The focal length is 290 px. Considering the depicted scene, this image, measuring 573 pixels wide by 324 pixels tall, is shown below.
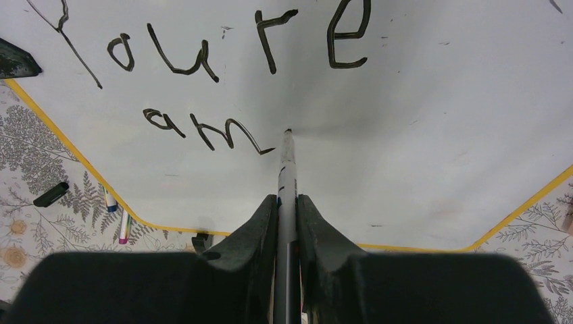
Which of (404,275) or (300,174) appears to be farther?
(300,174)

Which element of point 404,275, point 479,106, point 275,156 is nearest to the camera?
point 404,275

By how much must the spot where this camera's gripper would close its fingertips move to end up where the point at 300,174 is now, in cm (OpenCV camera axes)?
(0.9, -1.2, 7.1)

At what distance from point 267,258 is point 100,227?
35.4 centimetres

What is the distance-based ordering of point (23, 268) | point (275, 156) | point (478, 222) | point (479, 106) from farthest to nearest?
point (23, 268)
point (478, 222)
point (275, 156)
point (479, 106)

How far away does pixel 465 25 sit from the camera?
0.408ft

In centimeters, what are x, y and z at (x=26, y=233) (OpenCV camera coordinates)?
(-32.7, 8.4, 36.0)

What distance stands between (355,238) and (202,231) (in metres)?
0.16

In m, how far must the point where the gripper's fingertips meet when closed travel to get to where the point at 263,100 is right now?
0.06

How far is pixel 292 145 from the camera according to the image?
6.77 inches

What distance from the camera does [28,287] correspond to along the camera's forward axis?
31 millimetres

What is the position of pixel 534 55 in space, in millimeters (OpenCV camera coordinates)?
(112, -50, 132)

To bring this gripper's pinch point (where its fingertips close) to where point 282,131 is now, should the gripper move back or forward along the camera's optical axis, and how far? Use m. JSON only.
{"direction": "forward", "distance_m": 0.036}

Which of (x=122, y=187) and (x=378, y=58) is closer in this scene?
(x=378, y=58)

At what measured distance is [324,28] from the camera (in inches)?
5.14

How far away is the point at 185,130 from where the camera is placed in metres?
0.19

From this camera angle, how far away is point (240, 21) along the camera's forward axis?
0.432 ft

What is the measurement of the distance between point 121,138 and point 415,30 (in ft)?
0.64

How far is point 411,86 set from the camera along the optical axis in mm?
151

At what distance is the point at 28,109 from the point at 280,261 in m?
0.41

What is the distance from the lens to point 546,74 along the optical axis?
0.14 meters

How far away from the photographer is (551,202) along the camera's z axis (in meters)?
0.31

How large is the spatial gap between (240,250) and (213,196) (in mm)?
188

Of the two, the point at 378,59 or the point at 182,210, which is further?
the point at 182,210

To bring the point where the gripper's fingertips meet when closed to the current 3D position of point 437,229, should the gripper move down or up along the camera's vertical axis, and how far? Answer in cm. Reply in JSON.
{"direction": "down", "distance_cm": 4.1}

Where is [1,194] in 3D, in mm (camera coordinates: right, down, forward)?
(-356, 36, 358)

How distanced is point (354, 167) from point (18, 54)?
0.676 ft
